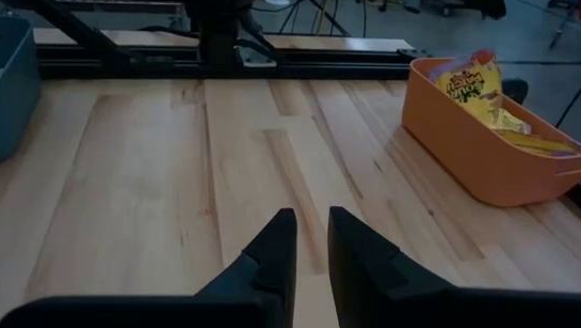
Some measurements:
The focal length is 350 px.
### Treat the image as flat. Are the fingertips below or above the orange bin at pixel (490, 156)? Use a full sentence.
The fingertips appear below the orange bin at pixel (490, 156) in the image.

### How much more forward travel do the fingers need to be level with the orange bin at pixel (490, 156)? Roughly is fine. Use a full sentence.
The gripper's remaining advance to be level with the orange bin at pixel (490, 156) is 212mm.

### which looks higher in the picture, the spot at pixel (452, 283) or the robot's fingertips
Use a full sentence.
In the picture, the robot's fingertips appear higher than the spot at pixel (452, 283).

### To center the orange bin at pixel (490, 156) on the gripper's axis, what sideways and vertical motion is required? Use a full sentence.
The sideways and vertical offset from the gripper's axis to the orange bin at pixel (490, 156) is 198mm to the right and 53mm down.

